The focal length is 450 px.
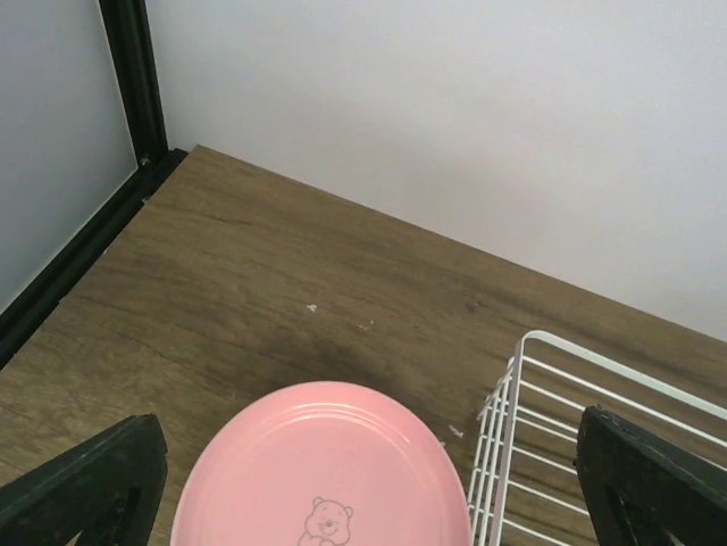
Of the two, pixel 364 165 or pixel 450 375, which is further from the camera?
pixel 364 165

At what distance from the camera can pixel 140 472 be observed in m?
0.085

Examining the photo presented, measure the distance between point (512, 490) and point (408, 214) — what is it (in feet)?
1.049

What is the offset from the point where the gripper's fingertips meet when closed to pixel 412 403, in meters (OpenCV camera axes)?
(0.042, 0.085, 0.328)

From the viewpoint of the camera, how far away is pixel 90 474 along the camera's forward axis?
0.232ft

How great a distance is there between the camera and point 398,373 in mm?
437

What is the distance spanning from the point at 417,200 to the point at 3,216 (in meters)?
0.408

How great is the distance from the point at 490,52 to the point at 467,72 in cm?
2.5

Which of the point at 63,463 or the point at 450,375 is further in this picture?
the point at 450,375

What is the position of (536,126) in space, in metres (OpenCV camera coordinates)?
(0.161, -0.143, 0.422)

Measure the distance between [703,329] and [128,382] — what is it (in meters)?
0.658

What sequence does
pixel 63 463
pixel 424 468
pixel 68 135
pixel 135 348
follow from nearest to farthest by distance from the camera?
pixel 63 463, pixel 424 468, pixel 135 348, pixel 68 135

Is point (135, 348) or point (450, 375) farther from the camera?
point (450, 375)

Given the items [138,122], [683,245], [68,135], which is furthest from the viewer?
[138,122]

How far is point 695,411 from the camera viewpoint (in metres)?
0.492

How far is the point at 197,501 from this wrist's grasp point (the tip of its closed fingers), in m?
0.251

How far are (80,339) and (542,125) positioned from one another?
0.463 metres

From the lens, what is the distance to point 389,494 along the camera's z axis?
0.331 metres

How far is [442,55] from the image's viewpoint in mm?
396

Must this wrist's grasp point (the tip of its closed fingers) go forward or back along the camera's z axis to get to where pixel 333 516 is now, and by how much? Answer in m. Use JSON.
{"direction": "forward", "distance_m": 0.221}

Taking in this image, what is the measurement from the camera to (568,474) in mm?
416

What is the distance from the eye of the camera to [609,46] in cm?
35.6

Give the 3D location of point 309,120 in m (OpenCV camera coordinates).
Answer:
(-0.064, -0.171, 0.485)

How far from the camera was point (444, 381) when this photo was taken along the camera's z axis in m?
0.443

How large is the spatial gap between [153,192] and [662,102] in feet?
1.747

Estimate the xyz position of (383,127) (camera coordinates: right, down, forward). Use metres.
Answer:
(0.016, -0.156, 0.467)

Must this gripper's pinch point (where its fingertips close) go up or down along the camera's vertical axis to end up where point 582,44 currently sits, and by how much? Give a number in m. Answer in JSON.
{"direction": "up", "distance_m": 0.224}
